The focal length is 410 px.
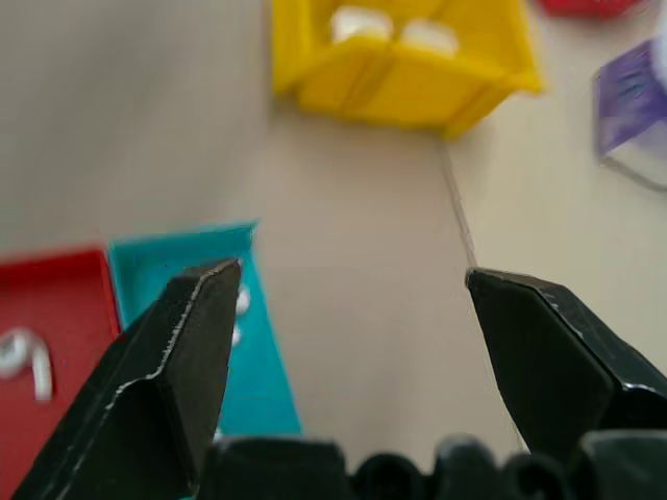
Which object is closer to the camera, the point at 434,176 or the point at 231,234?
the point at 231,234

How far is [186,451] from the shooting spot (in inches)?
2.52

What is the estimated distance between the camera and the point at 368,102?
0.271 meters

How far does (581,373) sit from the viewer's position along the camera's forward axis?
0.064 m

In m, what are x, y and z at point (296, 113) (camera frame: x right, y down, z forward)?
(-0.021, -0.092, 0.277)

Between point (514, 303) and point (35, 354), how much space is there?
0.633ft

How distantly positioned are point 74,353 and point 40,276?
0.037 meters

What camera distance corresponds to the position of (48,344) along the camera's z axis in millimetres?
179

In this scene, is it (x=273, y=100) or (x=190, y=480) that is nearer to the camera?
(x=190, y=480)

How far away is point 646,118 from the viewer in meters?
0.375

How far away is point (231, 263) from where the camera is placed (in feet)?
0.313

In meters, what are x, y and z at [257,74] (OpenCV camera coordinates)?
(-0.047, -0.117, 0.274)

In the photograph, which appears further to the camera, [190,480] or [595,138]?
[595,138]

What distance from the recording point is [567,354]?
2.60 inches

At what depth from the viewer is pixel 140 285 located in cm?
19.3

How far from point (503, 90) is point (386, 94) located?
7.8cm

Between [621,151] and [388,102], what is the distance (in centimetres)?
27.6

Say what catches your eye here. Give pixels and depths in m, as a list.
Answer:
- bin (405, 77): 0.248 m
